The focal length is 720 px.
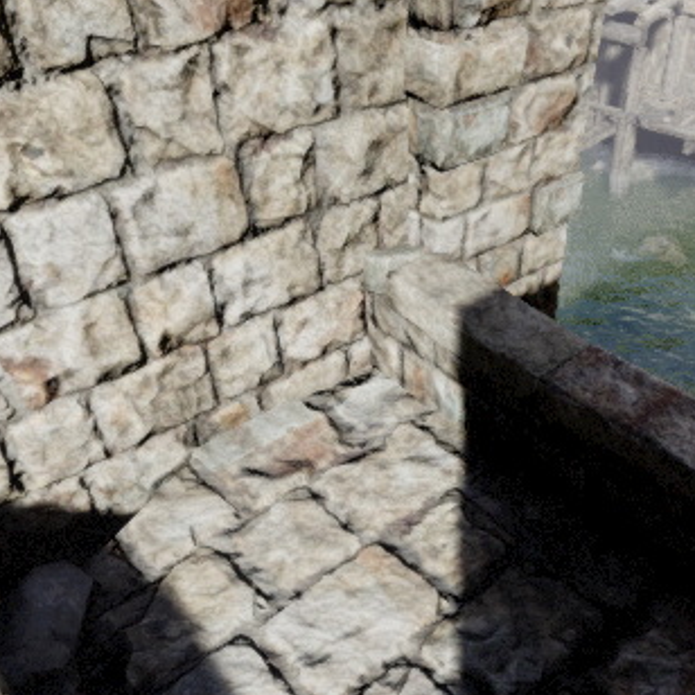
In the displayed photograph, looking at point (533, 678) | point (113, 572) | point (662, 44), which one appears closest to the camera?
point (533, 678)

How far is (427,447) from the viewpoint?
4370 millimetres

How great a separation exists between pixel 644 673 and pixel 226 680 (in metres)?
1.93

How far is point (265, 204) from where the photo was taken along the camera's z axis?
4.05 metres

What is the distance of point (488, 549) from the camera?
3.68 m

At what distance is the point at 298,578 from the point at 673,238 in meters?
21.5

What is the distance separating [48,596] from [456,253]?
3.06 meters

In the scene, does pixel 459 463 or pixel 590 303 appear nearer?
pixel 459 463

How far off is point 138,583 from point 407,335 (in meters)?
2.14

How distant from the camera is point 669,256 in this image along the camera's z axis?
862 inches

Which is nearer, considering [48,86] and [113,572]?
[48,86]

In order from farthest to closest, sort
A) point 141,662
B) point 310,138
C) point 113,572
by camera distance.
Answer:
point 310,138 > point 113,572 > point 141,662

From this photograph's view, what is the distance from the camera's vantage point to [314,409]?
4.74 metres

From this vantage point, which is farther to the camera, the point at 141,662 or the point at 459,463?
the point at 459,463

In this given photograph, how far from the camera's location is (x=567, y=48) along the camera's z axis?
4.49 metres

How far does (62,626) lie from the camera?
3.43m

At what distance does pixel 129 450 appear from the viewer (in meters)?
4.20

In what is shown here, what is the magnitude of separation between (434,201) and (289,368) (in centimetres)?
134

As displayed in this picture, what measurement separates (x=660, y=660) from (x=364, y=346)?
9.03 ft

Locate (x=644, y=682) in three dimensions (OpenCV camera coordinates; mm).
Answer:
(1362, 1532, 2974)

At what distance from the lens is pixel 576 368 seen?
3.73 metres

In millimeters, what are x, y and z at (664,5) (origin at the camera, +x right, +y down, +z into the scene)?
(9901, -10262, 23549)

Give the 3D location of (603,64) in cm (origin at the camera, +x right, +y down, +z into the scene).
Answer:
(921, -973, 2690)
